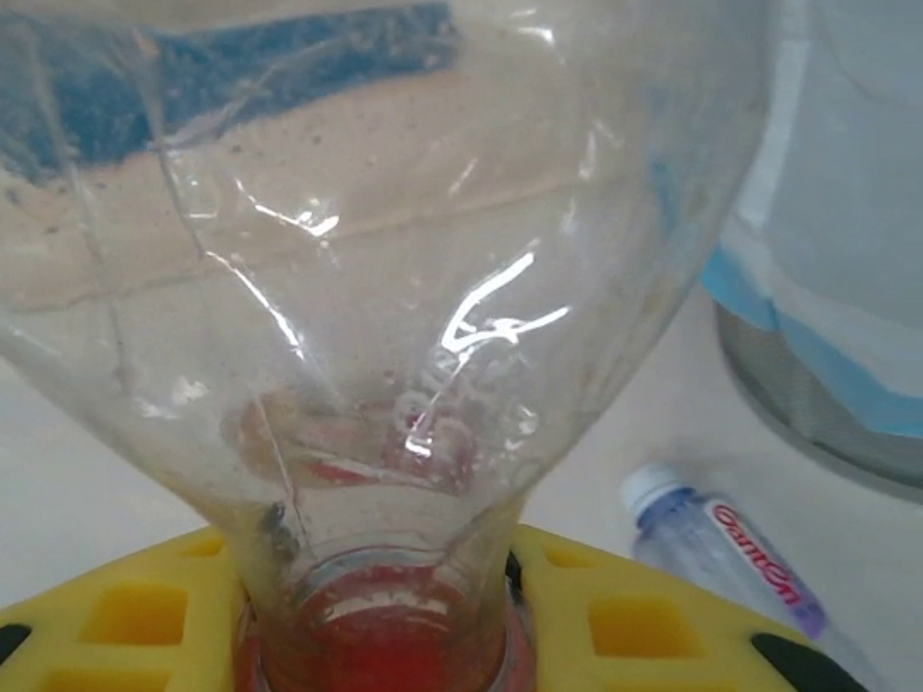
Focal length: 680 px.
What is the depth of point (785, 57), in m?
0.168
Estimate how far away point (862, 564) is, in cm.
30.9
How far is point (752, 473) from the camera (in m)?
0.351
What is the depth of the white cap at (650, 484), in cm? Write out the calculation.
Physical span ~ 2.9 cm
Edge pixels: (625, 503), (674, 468)
Apparent span = sqrt((674 - 625)**2 + (503 - 468)**2) = 60 px
Distance = focal length * physical span / apparent span = 680 * 2.9 / 60 = 32.9 cm
